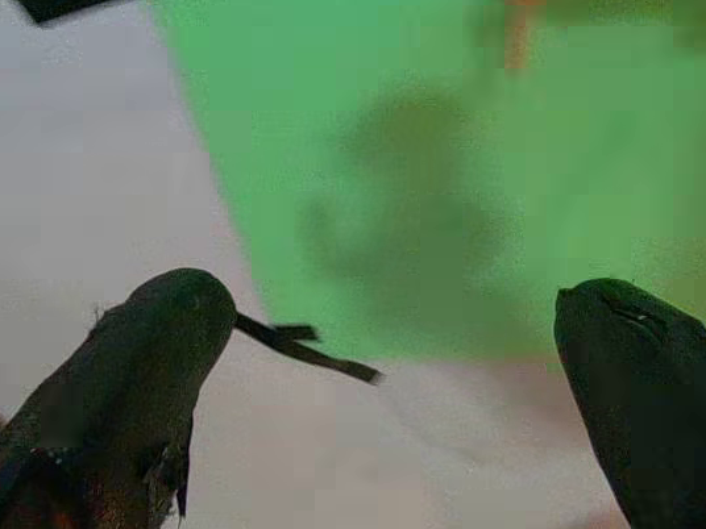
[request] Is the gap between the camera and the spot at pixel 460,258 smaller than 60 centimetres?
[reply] Yes.
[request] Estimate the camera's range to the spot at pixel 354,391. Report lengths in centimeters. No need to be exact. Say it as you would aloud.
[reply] Forty centimetres.
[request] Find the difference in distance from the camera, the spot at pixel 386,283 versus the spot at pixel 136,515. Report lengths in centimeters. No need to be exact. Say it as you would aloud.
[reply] Twenty-six centimetres.
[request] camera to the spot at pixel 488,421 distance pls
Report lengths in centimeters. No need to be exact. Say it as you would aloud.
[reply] Forty centimetres.
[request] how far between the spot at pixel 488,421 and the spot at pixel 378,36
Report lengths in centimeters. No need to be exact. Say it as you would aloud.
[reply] Twenty-nine centimetres.
